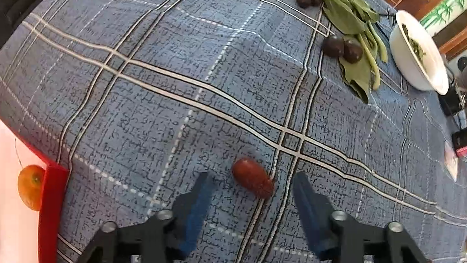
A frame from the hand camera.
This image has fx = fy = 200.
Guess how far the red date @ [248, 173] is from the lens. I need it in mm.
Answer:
Roughly 120 mm
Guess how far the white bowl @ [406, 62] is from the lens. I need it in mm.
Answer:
Roughly 205 mm
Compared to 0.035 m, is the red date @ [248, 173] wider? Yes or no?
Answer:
No
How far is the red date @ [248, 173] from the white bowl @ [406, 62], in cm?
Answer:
Roughly 26.5 cm
